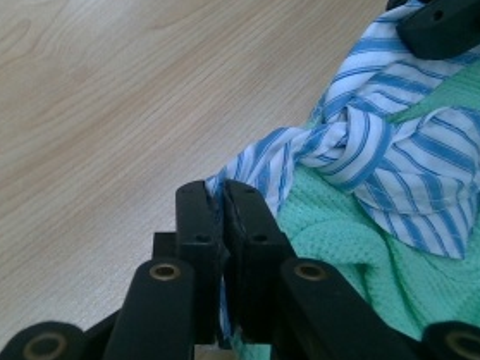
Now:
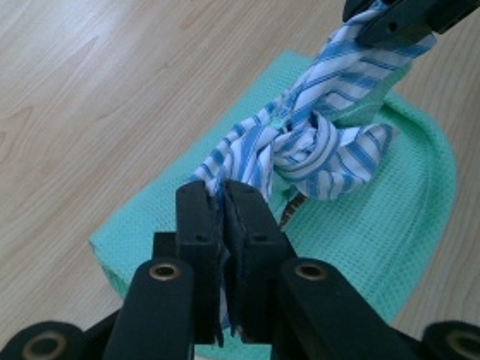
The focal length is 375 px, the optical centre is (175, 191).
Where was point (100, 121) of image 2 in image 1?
[153, 32]
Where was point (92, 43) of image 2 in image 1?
out of view
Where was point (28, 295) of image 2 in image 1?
[44, 222]
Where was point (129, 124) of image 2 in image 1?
[189, 43]
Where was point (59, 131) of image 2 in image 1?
[100, 33]
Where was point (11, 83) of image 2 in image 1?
out of view
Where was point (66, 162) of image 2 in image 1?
[106, 72]
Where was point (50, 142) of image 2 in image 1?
[88, 44]
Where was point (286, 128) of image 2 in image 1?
moved
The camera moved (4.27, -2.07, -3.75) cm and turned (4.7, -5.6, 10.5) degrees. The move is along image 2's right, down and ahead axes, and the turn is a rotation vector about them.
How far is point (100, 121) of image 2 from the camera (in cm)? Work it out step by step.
In image 1: (153, 32)
Lens distortion: small
Corrected for the turn = (153, 32) rotated by (-4.7, 5.6, -10.5) degrees = (165, 71)
Shift in x = 165 − 100 = 65 px
Pixels from centre = 165 − 175 = -10 px
Depth = (focal length × move right − pixels from centre × move ahead) / shift = (375 × 4.27 − (-10) × (-3.75)) / 65 = (1601.25 − 37.5) / 65 = 1563.75 / 65 = 24.1 cm
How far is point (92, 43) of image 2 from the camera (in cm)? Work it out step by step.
In image 1: out of view, so can't triangulate
Estimated depth ≈ 27.1 cm
